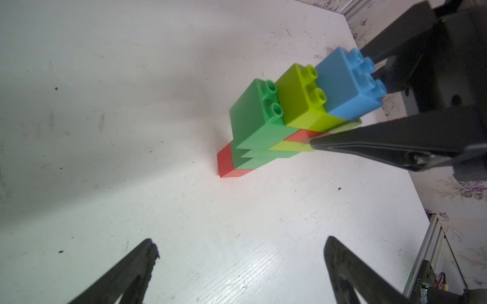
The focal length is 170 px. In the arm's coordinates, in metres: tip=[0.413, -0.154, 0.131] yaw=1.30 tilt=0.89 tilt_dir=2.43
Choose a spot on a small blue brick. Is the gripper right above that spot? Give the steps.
Small blue brick: at (354, 93)
Spot straight below the gripper: (191, 227)
Error right in the image ≈ 0.039 m
Error up in the image ≈ 0.073 m
Image right, in the arm's axes = (cos(yaw), sin(yaw)) = (cos(1.30), sin(1.30)) = (0.267, 0.964)
Image up, in the arm's axes = (-sin(yaw), cos(yaw)) = (-0.964, 0.267)
Move = error right × image right + error up × image up = 0.039 × (0.267, 0.964) + 0.073 × (-0.964, 0.267) = (-0.060, 0.057) m
Goal = tip + move = (0.413, -0.154) + (-0.060, 0.057) = (0.353, -0.097) m
Length of the move = √((-0.060)² + 0.057²) = 0.083 m
Lined up (within 0.02 m)? 0.083 ≥ 0.02, so no
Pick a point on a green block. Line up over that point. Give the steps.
Green block: at (259, 129)
Spot straight below the gripper: (191, 227)
Error right in the image ≈ 0.004 m
Error up in the image ≈ 0.061 m
Image right, in the arm's axes = (cos(yaw), sin(yaw)) = (cos(1.30), sin(1.30)) = (0.267, 0.964)
Image up, in the arm's axes = (-sin(yaw), cos(yaw)) = (-0.964, 0.267)
Move = error right × image right + error up × image up = 0.004 × (0.267, 0.964) + 0.061 × (-0.964, 0.267) = (-0.058, 0.020) m
Goal = tip + move = (0.413, -0.154) + (-0.058, 0.020) = (0.355, -0.134) m
Length of the move = √((-0.058)² + 0.020²) = 0.061 m
Lined up to begin with (within 0.02 m)? 0.061 ≥ 0.02, so no
